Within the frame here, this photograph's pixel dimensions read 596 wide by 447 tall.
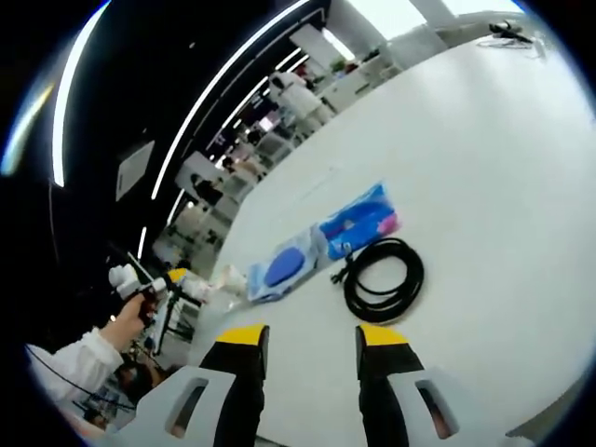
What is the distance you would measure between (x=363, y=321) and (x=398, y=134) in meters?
0.41

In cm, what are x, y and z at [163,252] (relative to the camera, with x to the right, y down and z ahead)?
(-407.1, 55.0, 441.5)

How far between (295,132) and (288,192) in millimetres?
2516

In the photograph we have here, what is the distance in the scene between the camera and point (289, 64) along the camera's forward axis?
394.0 cm

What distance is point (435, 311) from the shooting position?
0.528ft

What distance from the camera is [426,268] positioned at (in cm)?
19.6

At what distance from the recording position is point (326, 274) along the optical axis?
0.32 meters

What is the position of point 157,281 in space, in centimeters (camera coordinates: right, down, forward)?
(-33.2, 10.7, 33.1)

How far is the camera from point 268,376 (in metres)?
0.26

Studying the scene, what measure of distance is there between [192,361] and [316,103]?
2901mm

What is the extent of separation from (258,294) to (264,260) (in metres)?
0.11

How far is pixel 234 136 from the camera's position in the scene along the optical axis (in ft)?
10.51

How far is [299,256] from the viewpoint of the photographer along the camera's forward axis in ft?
1.24

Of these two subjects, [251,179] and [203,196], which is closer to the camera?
[251,179]

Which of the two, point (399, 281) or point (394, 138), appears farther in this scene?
point (394, 138)

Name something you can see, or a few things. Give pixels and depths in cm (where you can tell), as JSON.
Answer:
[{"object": "cable", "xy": [384, 280]}, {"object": "package", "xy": [321, 242], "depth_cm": 34.0}, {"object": "jar", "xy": [231, 277], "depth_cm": 41.2}]

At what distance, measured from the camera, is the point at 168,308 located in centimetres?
56.4

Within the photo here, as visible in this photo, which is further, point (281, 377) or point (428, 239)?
point (281, 377)
